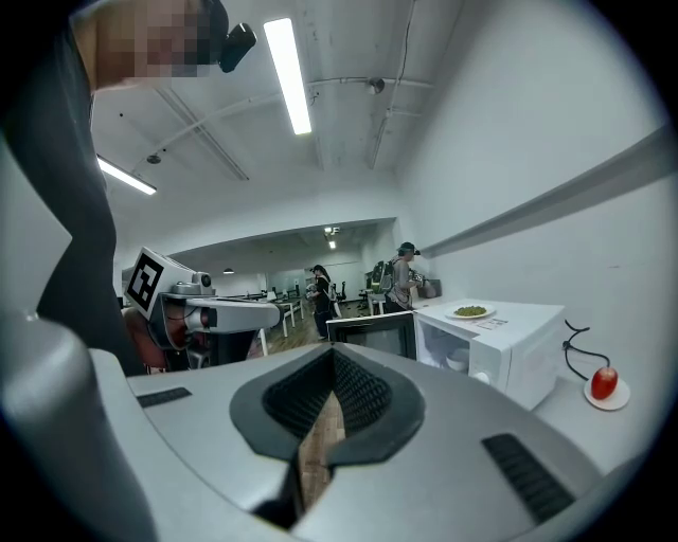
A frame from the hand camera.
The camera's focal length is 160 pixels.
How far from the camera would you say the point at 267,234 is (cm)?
290.2 cm
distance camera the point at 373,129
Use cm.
201.9 cm
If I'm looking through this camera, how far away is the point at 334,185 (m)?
2.845 m
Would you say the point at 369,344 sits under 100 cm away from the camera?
Yep
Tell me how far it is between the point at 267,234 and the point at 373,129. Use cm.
260.4 cm
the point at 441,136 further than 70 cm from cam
Yep
